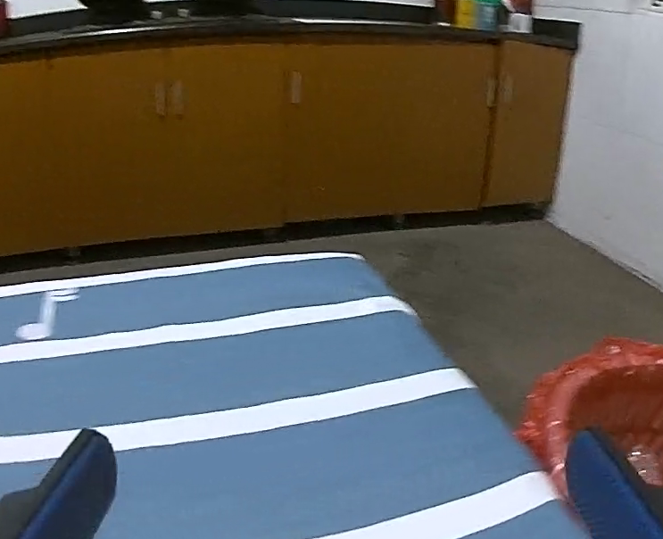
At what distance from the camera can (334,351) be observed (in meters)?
0.453

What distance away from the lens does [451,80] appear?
1820 mm

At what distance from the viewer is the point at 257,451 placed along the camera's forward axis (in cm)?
34.2

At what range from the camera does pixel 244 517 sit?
11.45 inches

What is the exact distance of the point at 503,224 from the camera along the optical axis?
214.1 cm

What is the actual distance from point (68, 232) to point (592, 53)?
1987 mm

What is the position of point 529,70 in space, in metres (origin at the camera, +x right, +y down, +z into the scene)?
(0.742, -0.754, 1.881)

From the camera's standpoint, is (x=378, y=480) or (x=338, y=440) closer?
(x=378, y=480)

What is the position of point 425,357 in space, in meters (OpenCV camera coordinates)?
(0.078, 0.073, 0.447)

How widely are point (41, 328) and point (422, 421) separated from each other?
0.353m

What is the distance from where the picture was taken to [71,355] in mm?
429

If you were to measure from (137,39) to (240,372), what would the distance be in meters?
1.399

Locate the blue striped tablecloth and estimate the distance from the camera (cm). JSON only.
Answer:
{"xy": [186, 416], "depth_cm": 36.9}

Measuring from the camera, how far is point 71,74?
1.449 meters

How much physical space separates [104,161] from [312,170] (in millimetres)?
684

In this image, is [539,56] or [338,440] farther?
[539,56]

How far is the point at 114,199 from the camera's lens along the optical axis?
165.2 centimetres
